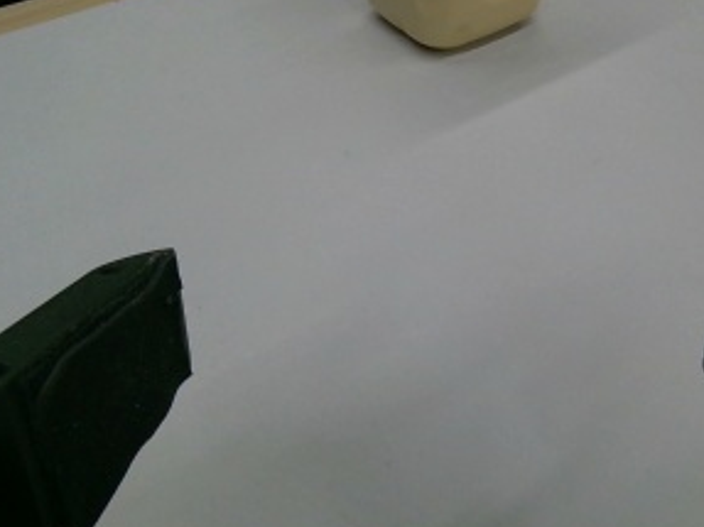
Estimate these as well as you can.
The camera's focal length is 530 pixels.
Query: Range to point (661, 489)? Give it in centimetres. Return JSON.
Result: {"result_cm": 13.9}
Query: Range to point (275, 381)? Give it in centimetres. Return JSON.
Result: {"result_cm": 17.6}
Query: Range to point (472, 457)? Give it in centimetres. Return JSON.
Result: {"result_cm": 15.2}
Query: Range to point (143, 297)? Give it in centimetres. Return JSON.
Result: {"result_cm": 8.4}
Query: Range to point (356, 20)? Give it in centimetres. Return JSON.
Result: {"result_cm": 31.5}
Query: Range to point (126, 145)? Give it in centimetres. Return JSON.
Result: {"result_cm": 26.2}
